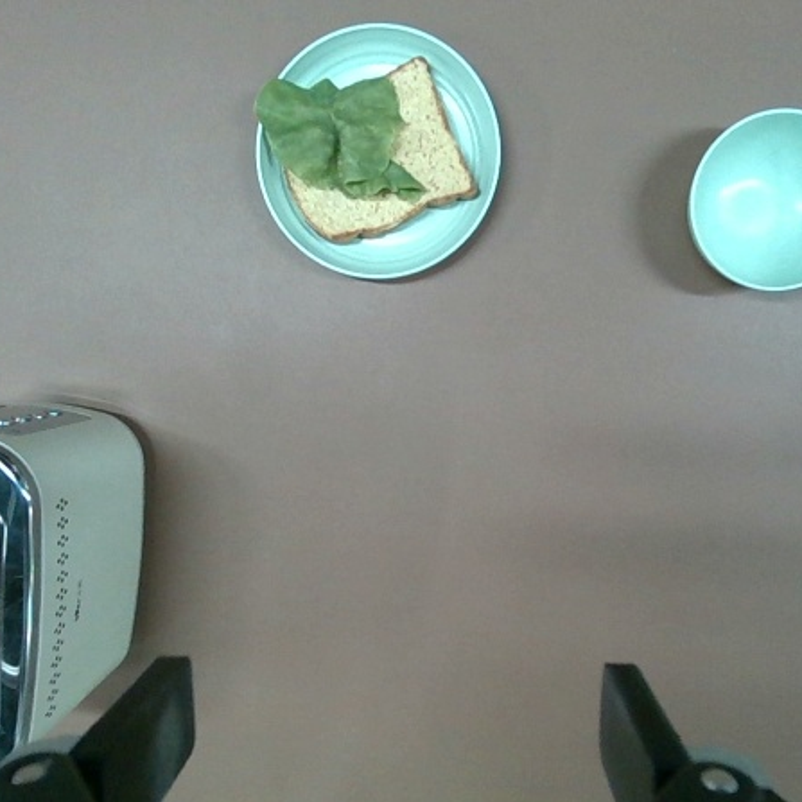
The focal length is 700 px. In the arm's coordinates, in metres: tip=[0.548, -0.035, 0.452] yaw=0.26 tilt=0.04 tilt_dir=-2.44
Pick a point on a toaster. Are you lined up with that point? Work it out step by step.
Toaster: pixel (15, 503)
Going straight down, the gripper lands at: (448, 454)
Offset right in the image ≈ -0.279 m
Offset up in the image ≈ -0.004 m
Image right, in the arm's axes = (cos(yaw), sin(yaw)) = (cos(0.26), sin(0.26)) = (0.966, 0.257)
Image up, in the arm's axes = (-sin(yaw), cos(yaw)) = (-0.257, 0.966)
Move = offset right · image right + offset up · image up = -0.279 · (0.966, 0.257) + (-0.004) · (-0.257, 0.966) = (-0.268, -0.076) m
Target = tip + move = (0.548, -0.035) + (-0.268, -0.076) = (0.280, -0.111) m
Distance to move = √((-0.268)² + (-0.076)²) = 0.279 m
Lined up (within 0.02 m)? 0.279 ≥ 0.02, so no
